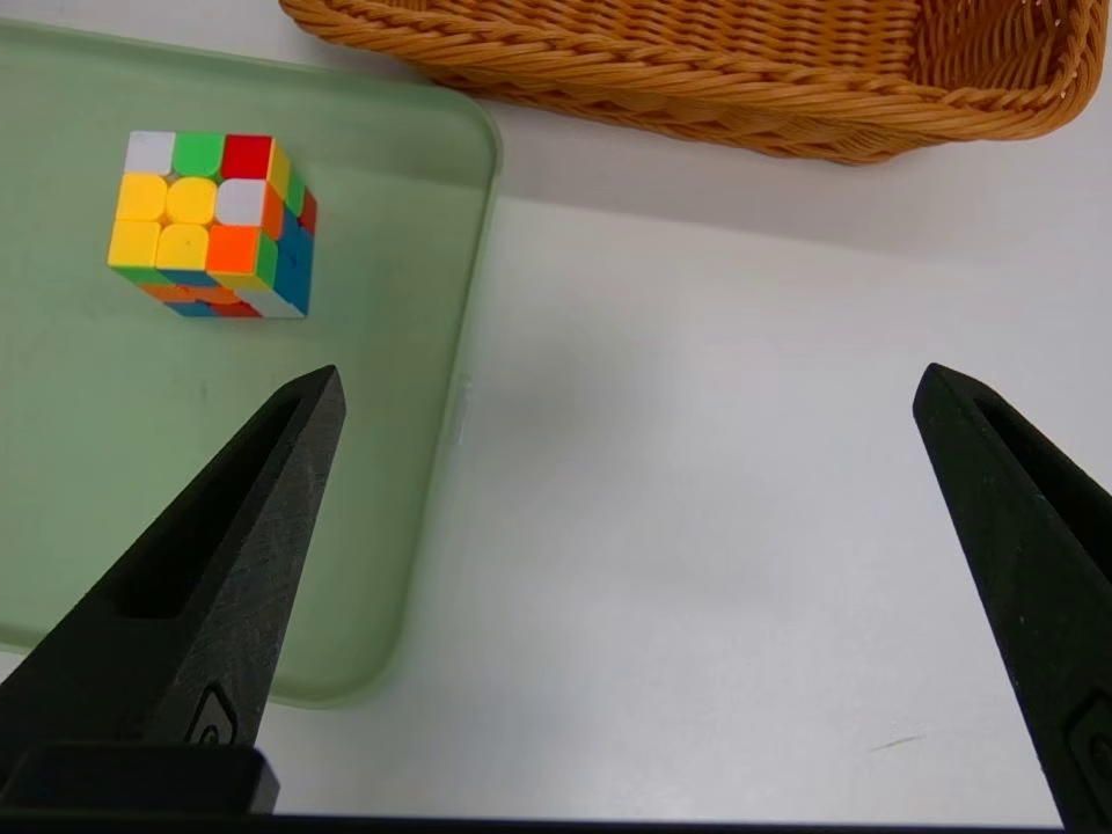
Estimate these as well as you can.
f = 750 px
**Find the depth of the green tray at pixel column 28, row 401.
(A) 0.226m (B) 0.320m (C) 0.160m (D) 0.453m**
B

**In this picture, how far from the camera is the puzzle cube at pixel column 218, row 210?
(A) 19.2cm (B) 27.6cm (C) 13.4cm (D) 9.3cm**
B

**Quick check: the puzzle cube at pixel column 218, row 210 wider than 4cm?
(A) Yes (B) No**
A

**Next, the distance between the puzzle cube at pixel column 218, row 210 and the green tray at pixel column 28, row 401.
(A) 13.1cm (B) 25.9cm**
A

